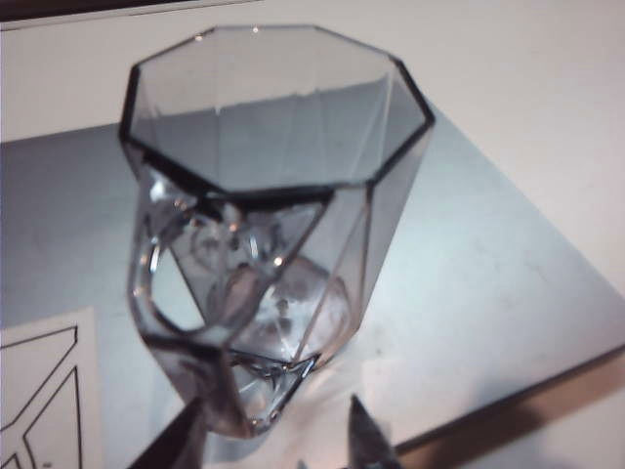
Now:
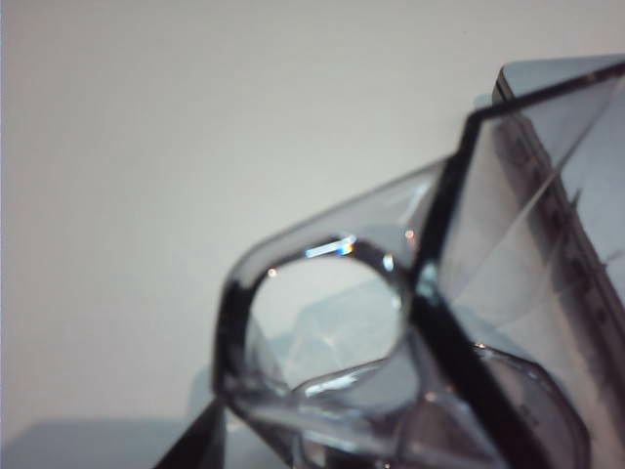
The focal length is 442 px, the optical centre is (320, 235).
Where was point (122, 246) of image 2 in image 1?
out of view
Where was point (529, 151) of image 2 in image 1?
out of view
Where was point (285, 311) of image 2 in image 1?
out of view
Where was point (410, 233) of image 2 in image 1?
out of view
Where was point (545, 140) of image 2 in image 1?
out of view
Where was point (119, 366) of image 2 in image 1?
out of view
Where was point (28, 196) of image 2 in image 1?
out of view
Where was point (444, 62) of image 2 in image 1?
out of view
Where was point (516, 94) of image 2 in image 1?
out of view
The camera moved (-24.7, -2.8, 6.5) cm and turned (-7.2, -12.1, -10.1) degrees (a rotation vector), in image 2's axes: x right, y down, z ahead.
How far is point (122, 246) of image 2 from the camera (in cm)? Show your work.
Match in image 1: out of view, so can't triangulate
Depth by eye ≈ 17.7 cm
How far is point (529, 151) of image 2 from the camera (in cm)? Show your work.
Match in image 1: out of view, so can't triangulate
Depth by eye ≈ 19.0 cm
